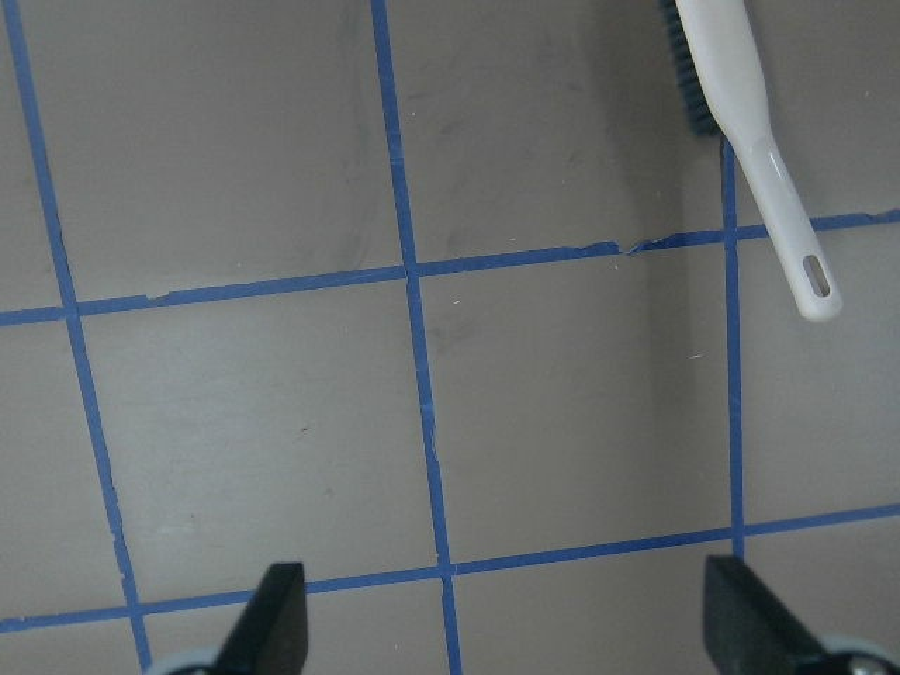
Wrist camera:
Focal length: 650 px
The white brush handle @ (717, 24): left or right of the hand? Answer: Right
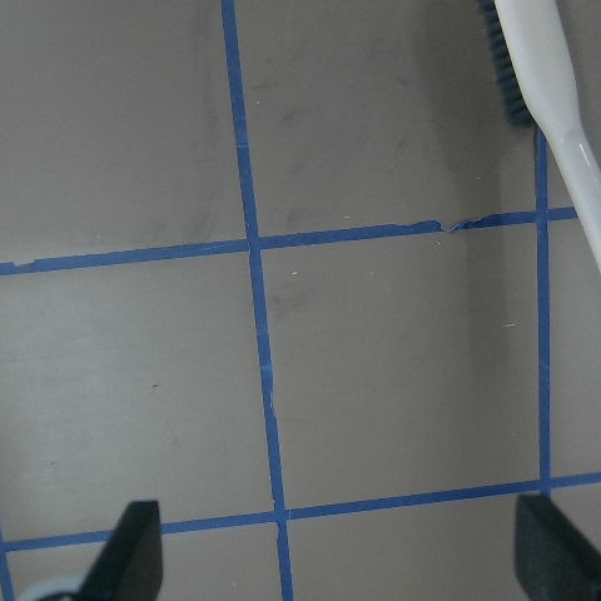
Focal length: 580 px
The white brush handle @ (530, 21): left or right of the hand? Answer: Right
